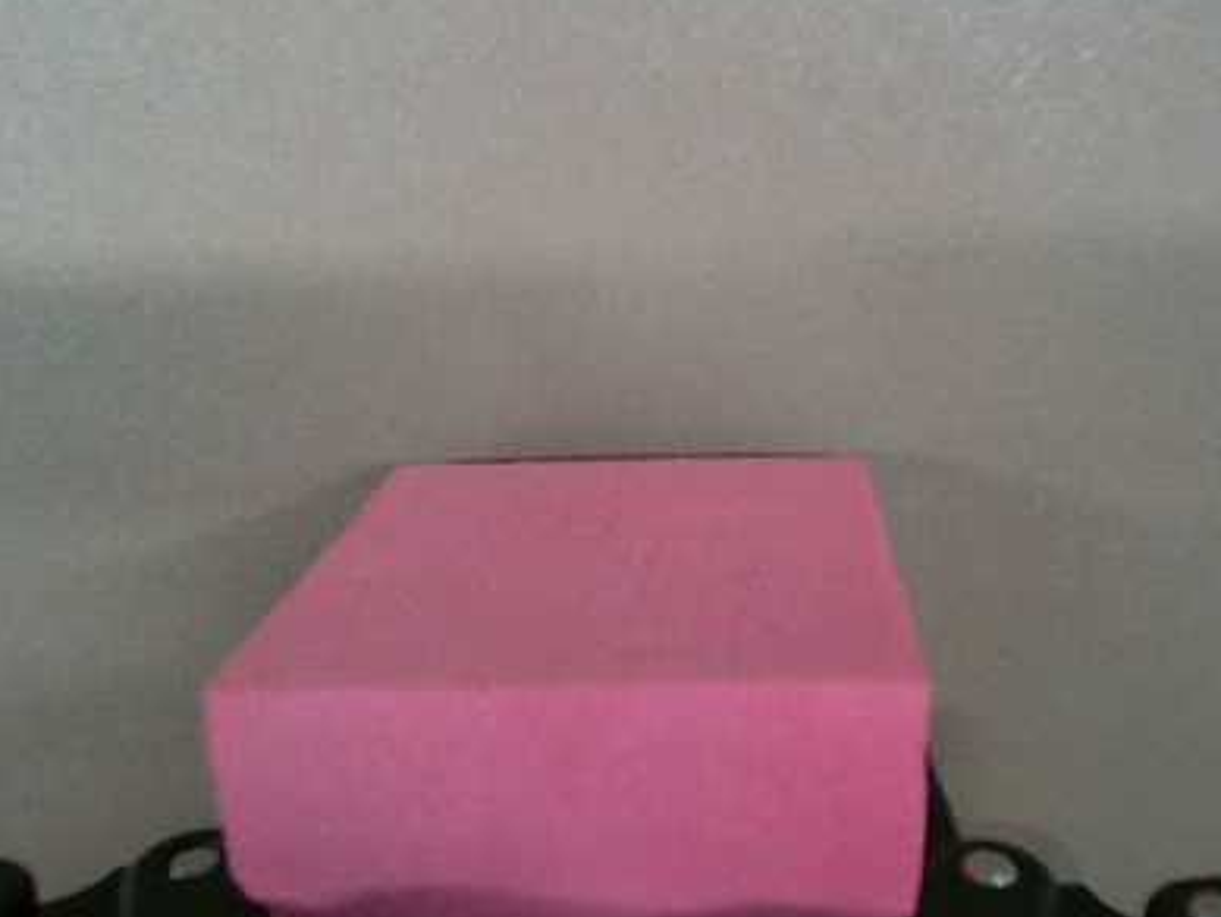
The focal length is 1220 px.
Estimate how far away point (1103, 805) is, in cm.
17.2
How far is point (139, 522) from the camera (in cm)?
16.2
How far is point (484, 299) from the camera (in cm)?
15.9
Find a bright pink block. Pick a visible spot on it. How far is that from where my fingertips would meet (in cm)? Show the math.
Where the fingertips would meet: at (630, 787), depth ≈ 16.4 cm
Bright pink block: at (604, 698), depth ≈ 9.7 cm
Ahead = object depth - fingertip depth = 9.7 - 16.4 = -6.7 cm
Right of the fingertips ≈ 0.2 cm
Down from the fingertips ≈ -3.3 cm
Straight-line distance = √(ahead² + right² + down²) = √((-6.7)² + 0.2² + (-3.3)²) = 7.5 cm
